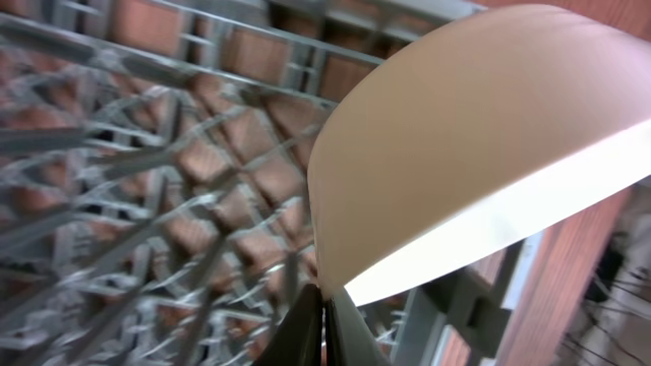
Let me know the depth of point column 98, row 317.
24.3 centimetres
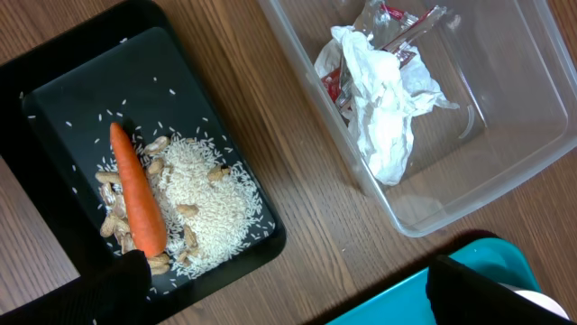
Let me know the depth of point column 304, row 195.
31.8 centimetres
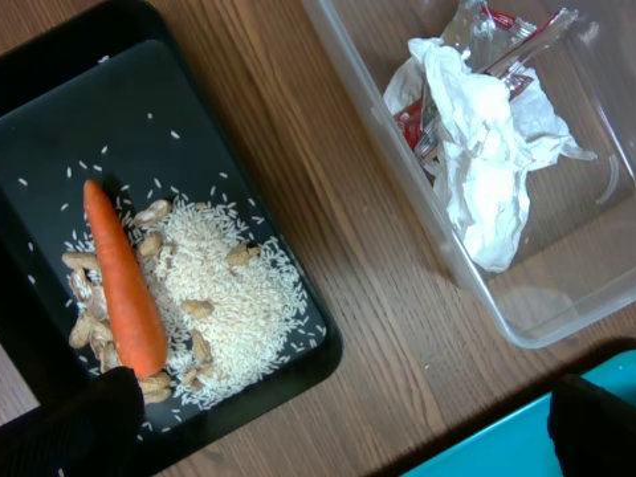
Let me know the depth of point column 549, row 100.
30.5 centimetres
